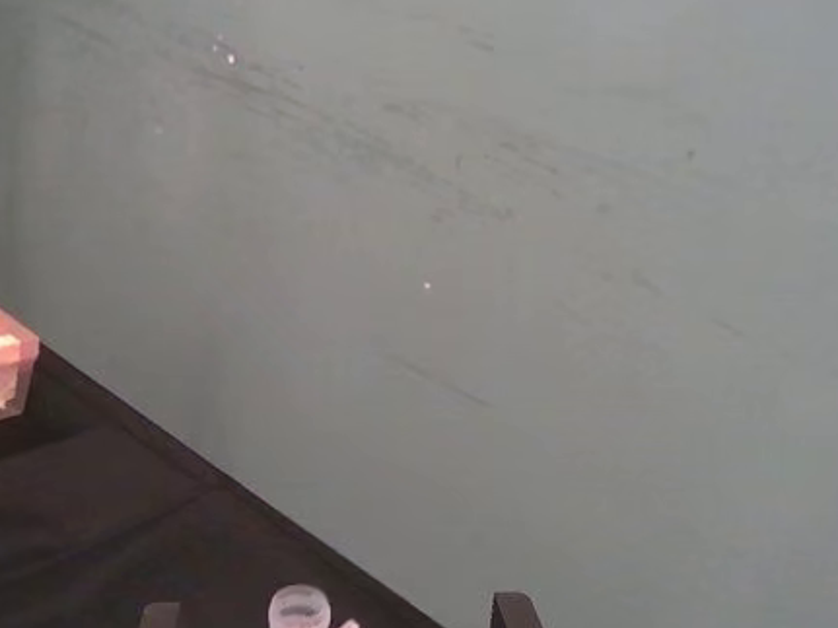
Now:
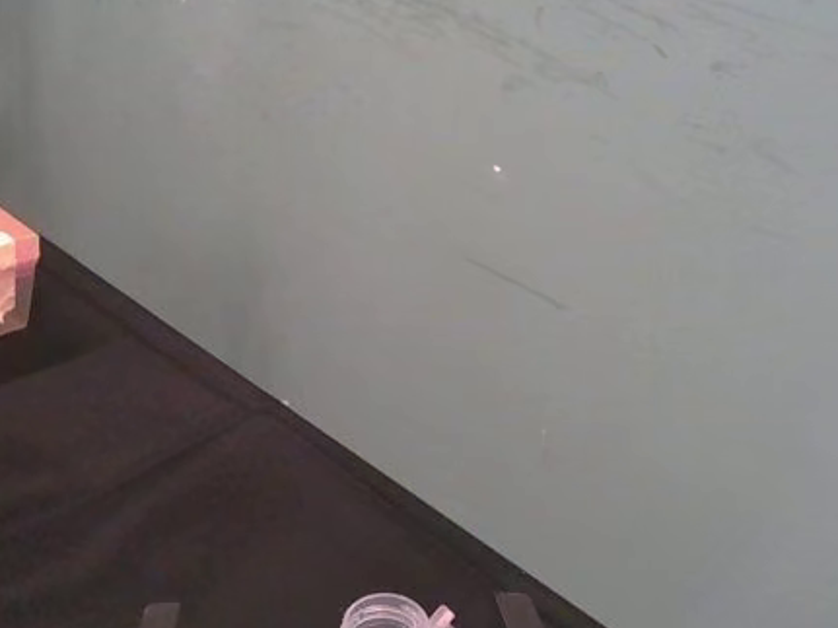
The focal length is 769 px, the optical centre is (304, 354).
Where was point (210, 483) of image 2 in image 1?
[175, 544]
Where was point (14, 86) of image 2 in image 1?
[0, 197]
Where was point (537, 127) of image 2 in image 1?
[460, 252]
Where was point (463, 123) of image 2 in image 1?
[398, 246]
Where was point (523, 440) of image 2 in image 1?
[455, 525]
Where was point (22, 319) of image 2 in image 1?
[19, 407]
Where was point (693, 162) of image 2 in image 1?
[586, 285]
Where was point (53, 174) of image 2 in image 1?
[31, 276]
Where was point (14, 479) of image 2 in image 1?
[14, 536]
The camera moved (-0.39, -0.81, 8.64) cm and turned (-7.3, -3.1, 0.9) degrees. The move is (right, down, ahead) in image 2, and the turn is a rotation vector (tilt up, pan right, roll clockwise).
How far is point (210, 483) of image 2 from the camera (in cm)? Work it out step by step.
Same point in image 1: (175, 544)
Lens distortion: small
Without the rotation = (175, 544) rotated by (7.3, 3.1, -0.9) degrees = (222, 443)
Shift in y = 443 - 483 = -40 px
Pixels from centre = 443 - 354 = 89 px
Depth = (focal length * move down - pixels from centre * move ahead) / shift = (769 * (-0.81) - 89 * 8.64) / (-40) = (-622.89 - 768.96) / (-40) = -1391.85 / (-40) = 34.8 cm
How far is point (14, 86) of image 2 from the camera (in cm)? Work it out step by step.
Same point in image 1: (0, 197)
Lens distortion: small
Without the rotation = (0, 197) rotated by (7.3, 3.1, -0.9) degrees = (34, 101)
Shift in x = 34 - 14 = 20 px
Pixels from centre = 34 - 304 = -270 px
Depth = (focal length * move right - pixels from centre * move ahead) / shift = (769 * (-0.39) - (-270) * 8.64) / 20 = (-299.91 - (-2332.8)) / 20 = 2032.89 / 20 = 101.6 cm
